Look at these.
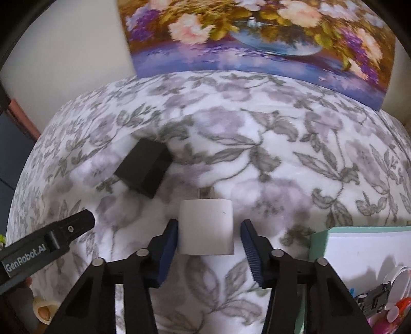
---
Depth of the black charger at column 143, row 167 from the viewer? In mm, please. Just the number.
135
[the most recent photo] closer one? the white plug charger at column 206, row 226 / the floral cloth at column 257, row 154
white plug charger
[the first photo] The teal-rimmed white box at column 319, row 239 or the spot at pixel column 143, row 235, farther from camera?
spot at pixel column 143, row 235
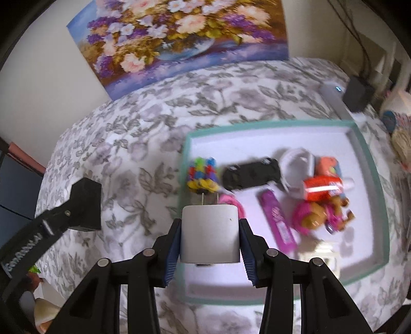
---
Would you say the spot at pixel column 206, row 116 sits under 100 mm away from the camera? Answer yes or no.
No
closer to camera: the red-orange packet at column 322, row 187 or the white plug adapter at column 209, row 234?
white plug adapter
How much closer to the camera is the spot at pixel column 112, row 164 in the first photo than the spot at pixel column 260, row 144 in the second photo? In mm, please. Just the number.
44
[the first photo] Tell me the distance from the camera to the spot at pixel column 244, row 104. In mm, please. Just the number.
192
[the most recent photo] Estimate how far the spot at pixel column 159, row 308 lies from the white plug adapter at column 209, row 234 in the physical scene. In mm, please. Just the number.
178
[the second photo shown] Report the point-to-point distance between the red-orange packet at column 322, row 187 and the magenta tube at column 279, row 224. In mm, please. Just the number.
65
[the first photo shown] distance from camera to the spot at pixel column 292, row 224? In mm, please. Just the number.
121
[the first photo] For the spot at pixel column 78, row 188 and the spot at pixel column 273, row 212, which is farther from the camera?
spot at pixel column 78, row 188
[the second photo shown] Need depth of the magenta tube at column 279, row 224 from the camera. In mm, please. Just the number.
165
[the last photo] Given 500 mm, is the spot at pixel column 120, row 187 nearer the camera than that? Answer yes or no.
Yes
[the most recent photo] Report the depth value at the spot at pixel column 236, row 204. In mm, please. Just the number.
178
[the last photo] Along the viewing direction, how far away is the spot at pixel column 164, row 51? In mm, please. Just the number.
309
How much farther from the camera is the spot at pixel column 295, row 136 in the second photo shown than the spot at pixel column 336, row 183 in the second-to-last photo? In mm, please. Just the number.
88
